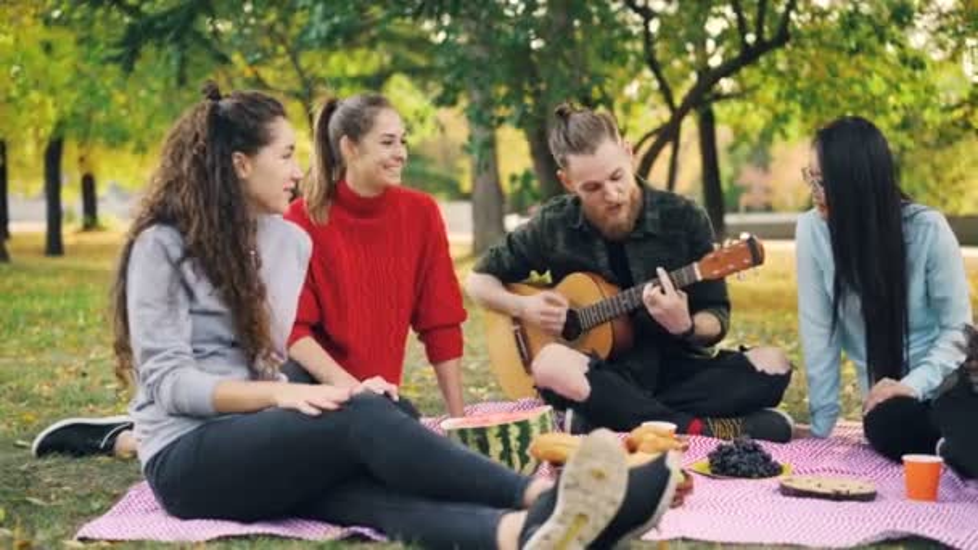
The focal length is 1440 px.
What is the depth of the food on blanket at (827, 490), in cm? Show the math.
Endpoints: (778, 484), (877, 490)
True size ≈ 32.2 cm
Size in pixels = √((877 - 778)² + (490 - 484)²) = 99 px
Distance from the camera = focal length × true size / size in pixels = 1440 × 32.2 / 99 = 468.4 cm
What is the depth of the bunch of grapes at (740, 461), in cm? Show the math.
Endpoints: (708, 464), (782, 465)
True size ≈ 25.8 cm
Size in pixels = √((782 - 708)² + (465 - 464)²) = 74 px
Distance from the camera = focal length × true size / size in pixels = 1440 × 25.8 / 74 = 502.1 cm
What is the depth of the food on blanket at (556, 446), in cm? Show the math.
Endpoints: (530, 447), (577, 447)
True size ≈ 14.5 cm
Size in pixels = 577 - 530 = 47 px
Distance from the camera = focal length × true size / size in pixels = 1440 × 14.5 / 47 = 444.3 cm
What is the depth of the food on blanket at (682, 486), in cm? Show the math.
Endpoints: (684, 470), (674, 508)
True size ≈ 12.3 cm
Size in pixels = √((684 - 674)² + (508 - 470)²) = 39 px
Distance from the camera = focal length × true size / size in pixels = 1440 × 12.3 / 39 = 454.2 cm
